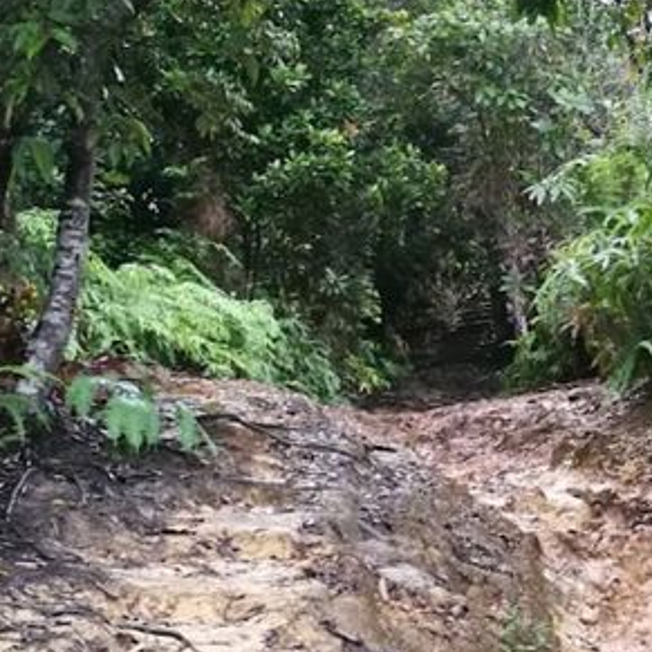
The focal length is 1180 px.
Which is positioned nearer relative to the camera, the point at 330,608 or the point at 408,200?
the point at 330,608

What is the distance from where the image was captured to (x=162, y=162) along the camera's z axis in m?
10.4

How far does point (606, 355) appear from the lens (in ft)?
24.4

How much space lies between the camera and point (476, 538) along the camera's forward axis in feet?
16.2

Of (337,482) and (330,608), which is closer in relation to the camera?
(330,608)

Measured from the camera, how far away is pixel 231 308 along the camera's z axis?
7.87 m

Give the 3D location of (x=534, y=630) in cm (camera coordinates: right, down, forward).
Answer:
(77, 112, 429)

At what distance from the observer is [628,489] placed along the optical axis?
6.05 meters

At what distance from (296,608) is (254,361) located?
405 cm

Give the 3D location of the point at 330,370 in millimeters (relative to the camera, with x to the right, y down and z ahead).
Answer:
(42, 366, 9611)

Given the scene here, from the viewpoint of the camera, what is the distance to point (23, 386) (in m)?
4.47

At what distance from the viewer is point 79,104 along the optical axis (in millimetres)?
4305

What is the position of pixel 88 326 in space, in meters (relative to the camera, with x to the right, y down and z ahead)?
(-1.29, 0.00, 6.51)

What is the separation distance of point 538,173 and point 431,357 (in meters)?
2.73

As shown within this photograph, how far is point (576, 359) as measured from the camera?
906 centimetres

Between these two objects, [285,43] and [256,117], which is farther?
[256,117]

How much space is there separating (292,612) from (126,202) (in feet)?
23.4

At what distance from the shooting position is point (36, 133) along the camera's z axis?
4.65 meters

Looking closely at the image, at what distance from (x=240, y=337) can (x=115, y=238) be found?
238 cm

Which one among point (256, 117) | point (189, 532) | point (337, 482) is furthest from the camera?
point (256, 117)

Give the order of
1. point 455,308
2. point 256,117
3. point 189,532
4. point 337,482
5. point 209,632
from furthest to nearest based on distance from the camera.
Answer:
point 455,308, point 256,117, point 337,482, point 189,532, point 209,632

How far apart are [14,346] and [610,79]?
964 centimetres

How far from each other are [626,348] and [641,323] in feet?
0.59
